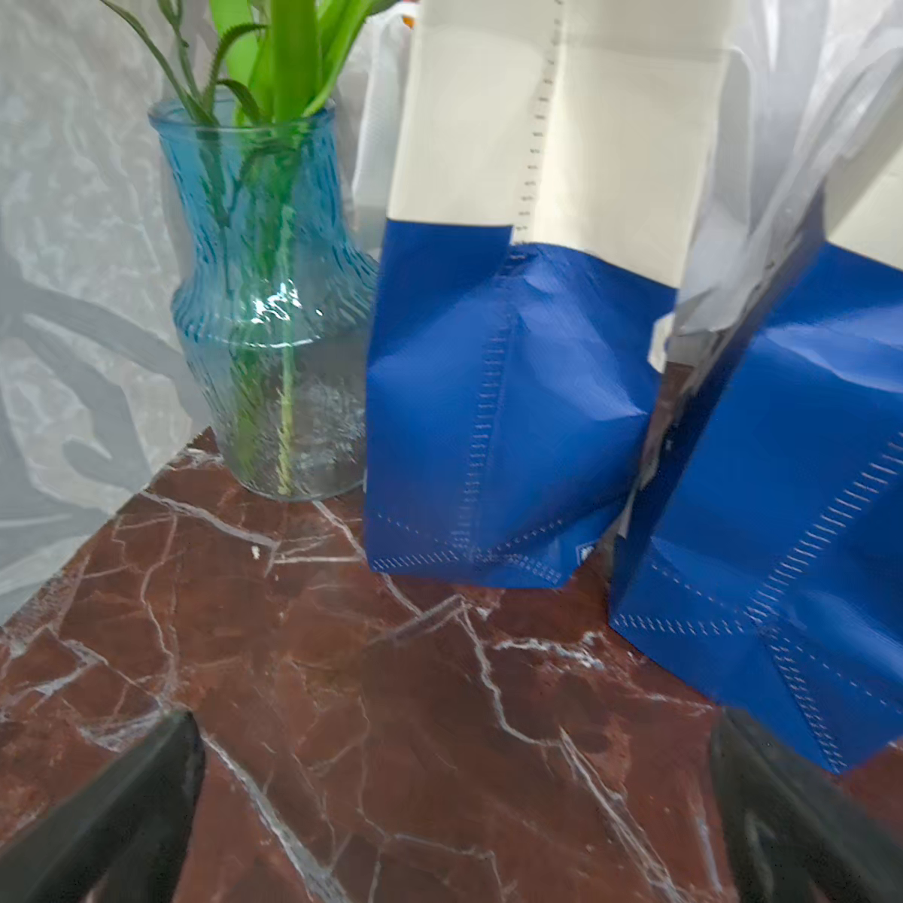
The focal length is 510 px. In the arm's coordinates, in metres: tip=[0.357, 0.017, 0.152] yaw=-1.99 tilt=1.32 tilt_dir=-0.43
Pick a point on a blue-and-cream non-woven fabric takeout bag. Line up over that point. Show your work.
Blue-and-cream non-woven fabric takeout bag: pixel (560, 104)
Going straight down, the gripper lands at: (443, 901)
Gap right in the image ≈ 0.029 m
Gap up in the image ≈ 0.132 m
Image right, in the arm's axes = (cos(yaw), sin(yaw)) = (cos(-1.99), sin(-1.99)) = (-0.407, -0.913)
Image up, in the arm's axes = (-sin(yaw), cos(yaw)) = (0.913, -0.407)
Move = gap right × image right + gap up × image up = 0.029 × (-0.407, -0.913) + 0.132 × (0.913, -0.407) = (0.109, -0.080) m
Goal = tip + move = (0.357, 0.017) + (0.109, -0.080) = (0.466, -0.063) m
Length of the move = √(0.109² + (-0.080)²) = 0.135 m
Lined up before moving (within 0.02 m)? 0.135 ≥ 0.02, so no
